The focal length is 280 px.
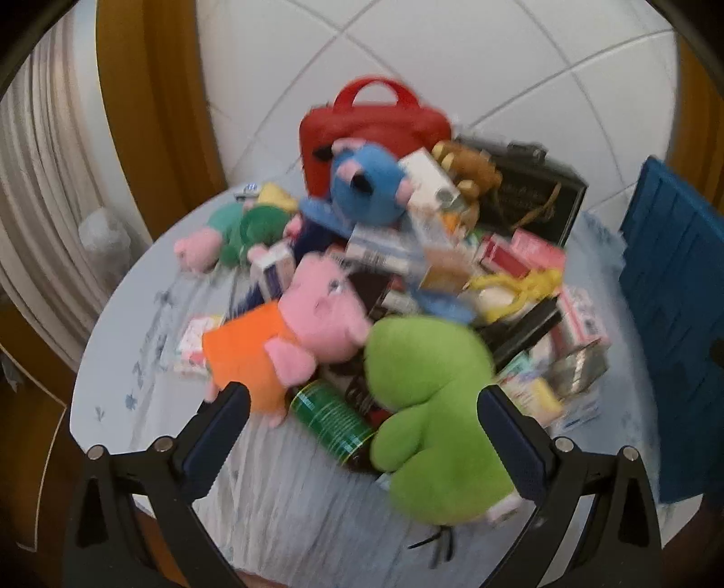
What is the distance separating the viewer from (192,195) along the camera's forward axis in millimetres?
737

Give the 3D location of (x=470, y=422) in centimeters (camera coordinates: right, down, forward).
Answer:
(7.1, 7.8, 15.8)

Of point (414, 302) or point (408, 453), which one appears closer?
point (408, 453)

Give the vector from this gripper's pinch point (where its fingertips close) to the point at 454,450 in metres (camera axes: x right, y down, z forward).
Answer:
(0.061, 0.061, 0.023)

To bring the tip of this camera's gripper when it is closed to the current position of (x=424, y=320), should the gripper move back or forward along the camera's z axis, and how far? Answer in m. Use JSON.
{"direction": "forward", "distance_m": 0.089}

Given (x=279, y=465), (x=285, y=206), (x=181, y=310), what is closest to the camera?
(x=279, y=465)

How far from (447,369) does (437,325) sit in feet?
0.124

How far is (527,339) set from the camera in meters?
0.263

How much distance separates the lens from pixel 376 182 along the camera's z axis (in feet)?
0.847

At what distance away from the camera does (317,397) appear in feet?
0.850

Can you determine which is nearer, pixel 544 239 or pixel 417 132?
pixel 417 132

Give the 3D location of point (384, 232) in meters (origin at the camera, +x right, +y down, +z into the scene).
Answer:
(0.026, -0.079, 0.307)

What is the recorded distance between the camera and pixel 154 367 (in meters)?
0.323

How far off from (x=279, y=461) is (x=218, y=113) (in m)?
0.918

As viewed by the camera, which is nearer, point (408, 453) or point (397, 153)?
point (408, 453)

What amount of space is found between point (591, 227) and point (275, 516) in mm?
911

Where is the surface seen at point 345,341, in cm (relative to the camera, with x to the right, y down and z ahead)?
(-1.6, 3.9, 27.5)

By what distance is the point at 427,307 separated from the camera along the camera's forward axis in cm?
26.9

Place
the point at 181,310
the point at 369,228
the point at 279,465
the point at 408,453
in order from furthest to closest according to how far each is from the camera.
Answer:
1. the point at 181,310
2. the point at 369,228
3. the point at 279,465
4. the point at 408,453

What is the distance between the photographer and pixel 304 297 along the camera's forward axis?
271 mm

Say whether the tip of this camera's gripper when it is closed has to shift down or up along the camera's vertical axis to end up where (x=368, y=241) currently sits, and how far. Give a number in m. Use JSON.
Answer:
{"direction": "up", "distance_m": 0.099}

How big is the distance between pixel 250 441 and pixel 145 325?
300 mm

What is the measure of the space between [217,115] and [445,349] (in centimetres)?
91.4

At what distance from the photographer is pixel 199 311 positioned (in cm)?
39.5

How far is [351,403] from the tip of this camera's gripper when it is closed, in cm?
15.4

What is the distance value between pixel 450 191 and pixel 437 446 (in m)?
0.343

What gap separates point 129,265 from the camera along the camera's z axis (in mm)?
997
